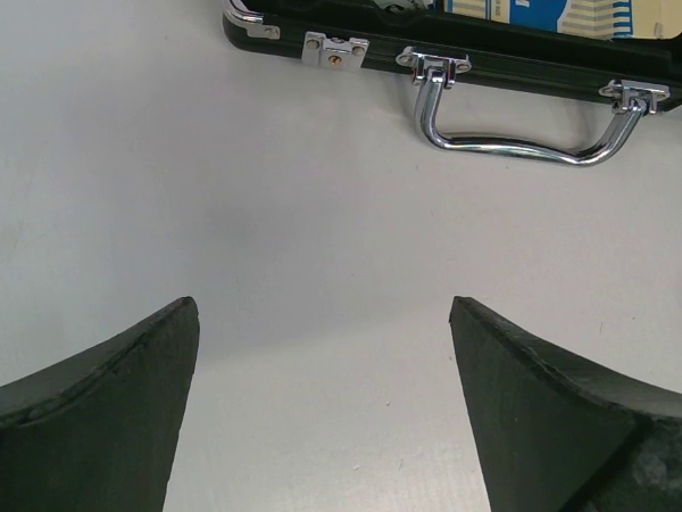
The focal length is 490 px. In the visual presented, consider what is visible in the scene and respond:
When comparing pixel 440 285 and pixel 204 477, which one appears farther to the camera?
pixel 440 285

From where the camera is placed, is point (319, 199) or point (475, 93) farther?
point (475, 93)

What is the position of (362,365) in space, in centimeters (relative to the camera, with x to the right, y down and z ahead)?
(1.0, 5.1, 22.8)

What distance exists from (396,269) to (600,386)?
0.158 meters

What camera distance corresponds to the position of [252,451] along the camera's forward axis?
8.43 inches

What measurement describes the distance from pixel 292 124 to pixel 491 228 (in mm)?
113

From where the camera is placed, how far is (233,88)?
23.5 cm

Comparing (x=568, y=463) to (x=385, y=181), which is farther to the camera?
(x=385, y=181)

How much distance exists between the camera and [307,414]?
22.1 centimetres

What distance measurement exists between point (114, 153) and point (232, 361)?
0.109 m

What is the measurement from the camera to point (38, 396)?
75mm

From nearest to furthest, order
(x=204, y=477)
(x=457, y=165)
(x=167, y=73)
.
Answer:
(x=204, y=477) < (x=167, y=73) < (x=457, y=165)

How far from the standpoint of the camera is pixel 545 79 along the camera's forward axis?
23.5 cm

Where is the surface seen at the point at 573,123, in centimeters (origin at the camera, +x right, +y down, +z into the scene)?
(12.6, -7.2, 26.6)

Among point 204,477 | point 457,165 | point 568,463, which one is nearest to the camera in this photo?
point 568,463

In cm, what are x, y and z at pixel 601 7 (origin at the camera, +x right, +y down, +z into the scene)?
(12.9, -12.3, 24.1)

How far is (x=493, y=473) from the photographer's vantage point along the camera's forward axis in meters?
0.115

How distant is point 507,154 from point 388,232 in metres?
0.077

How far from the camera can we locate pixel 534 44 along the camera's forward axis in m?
0.225

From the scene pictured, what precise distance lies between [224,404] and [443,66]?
0.593ft

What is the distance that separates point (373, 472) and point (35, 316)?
16.3cm

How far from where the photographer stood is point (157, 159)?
0.224 m

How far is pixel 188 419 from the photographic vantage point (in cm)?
21.1
